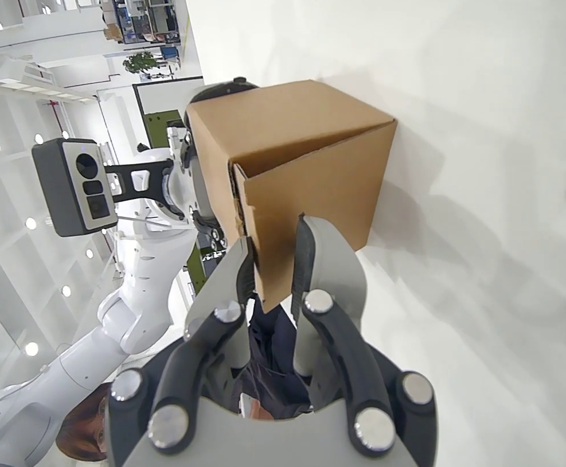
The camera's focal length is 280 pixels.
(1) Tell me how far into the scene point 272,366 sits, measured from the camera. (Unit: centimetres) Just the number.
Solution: 81.9
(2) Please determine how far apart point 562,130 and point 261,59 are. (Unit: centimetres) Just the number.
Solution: 24.1
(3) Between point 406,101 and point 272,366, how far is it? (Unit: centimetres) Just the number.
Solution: 84.9
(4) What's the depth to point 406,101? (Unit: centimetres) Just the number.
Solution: 10.6
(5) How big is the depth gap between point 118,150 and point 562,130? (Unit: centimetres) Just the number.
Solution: 517.4
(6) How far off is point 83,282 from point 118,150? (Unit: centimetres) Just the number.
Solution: 262.2
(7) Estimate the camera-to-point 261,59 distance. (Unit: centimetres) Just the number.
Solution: 24.2
